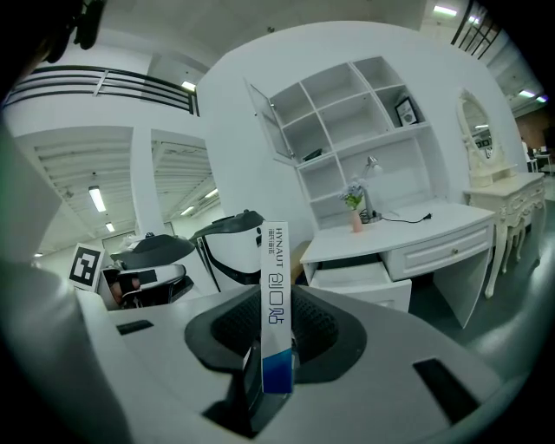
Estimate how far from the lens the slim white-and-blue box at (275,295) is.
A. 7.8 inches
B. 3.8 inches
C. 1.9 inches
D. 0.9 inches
B.
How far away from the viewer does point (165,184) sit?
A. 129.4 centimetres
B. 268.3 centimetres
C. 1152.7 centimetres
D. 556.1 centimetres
B.
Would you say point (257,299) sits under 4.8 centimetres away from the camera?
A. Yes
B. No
B.
